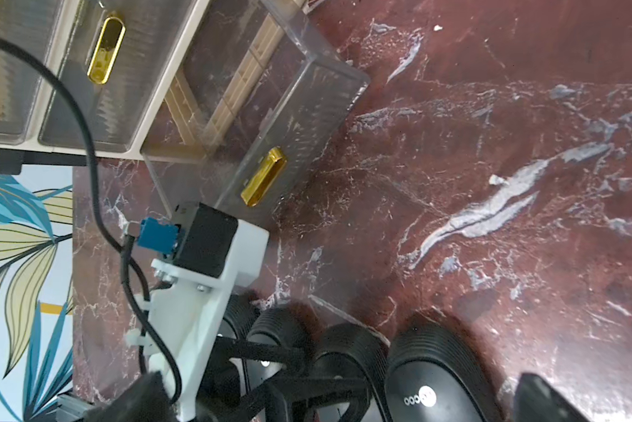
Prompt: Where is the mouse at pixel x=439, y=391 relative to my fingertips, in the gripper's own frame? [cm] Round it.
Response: 6 cm right, 10 cm down, 7 cm forward

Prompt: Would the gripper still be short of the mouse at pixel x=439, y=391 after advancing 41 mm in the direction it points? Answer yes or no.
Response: yes

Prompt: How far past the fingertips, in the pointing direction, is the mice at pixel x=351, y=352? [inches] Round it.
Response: 4 in

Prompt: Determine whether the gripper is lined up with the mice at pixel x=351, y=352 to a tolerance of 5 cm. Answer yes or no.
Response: no

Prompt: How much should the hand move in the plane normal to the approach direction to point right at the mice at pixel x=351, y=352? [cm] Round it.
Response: 1 cm right, 12 cm down

